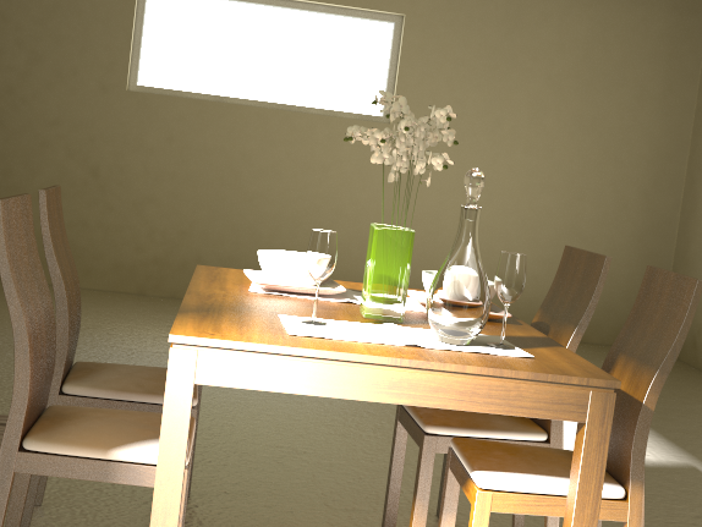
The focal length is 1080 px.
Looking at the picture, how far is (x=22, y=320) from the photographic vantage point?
2494 millimetres

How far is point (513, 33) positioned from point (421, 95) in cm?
87

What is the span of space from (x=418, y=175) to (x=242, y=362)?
6196mm

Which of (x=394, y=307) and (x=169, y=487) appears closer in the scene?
(x=169, y=487)

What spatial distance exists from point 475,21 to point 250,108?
6.10ft

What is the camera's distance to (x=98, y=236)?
822 centimetres

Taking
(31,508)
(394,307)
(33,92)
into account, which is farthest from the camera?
(33,92)

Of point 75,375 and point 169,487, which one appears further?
point 75,375

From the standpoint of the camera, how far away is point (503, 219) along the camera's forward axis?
8518mm

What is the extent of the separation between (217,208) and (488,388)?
20.0ft

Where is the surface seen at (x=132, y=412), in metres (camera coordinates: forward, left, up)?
(2.84, 0.57, -0.39)

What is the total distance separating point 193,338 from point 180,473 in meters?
0.30

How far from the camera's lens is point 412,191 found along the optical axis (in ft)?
27.7

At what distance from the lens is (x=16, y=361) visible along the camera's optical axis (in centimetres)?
250

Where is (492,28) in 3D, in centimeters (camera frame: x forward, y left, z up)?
(835, -109, 182)

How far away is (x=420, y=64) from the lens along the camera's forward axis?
8.33m

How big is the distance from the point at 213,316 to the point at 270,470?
1.66 m

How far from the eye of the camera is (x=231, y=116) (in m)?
8.23

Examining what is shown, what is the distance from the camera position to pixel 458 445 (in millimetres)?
2970

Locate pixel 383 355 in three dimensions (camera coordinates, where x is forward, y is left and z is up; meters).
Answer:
(2.38, -0.07, -0.20)

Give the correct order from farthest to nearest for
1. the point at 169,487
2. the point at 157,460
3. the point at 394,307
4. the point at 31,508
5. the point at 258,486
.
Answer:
1. the point at 258,486
2. the point at 31,508
3. the point at 394,307
4. the point at 157,460
5. the point at 169,487

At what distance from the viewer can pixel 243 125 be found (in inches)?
325
